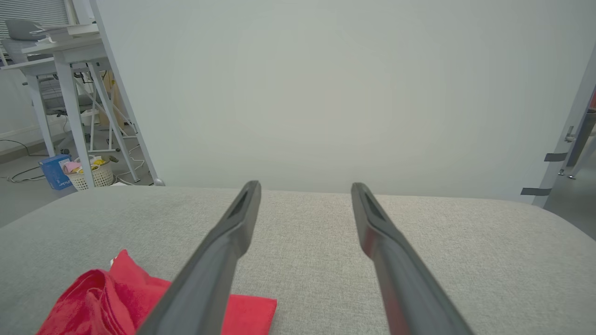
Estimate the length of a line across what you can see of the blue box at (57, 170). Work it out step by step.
Real span ≈ 22.1 cm
Opposite edges: (53, 157), (64, 188)
Span in pixels = √((64 − 53)² + (188 − 157)²) = 33 px
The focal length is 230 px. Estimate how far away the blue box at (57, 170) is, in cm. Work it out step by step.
Depth = focal length × real span / span in pixels = 230 × 22.1 / 33 = 154.0 cm
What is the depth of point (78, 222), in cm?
41.2
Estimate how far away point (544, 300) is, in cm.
22.2
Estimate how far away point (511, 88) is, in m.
0.467
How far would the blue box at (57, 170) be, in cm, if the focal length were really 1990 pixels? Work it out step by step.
Depth = focal length × real span / span in pixels = 1990 × 22.1 / 33 = 1332.7 cm
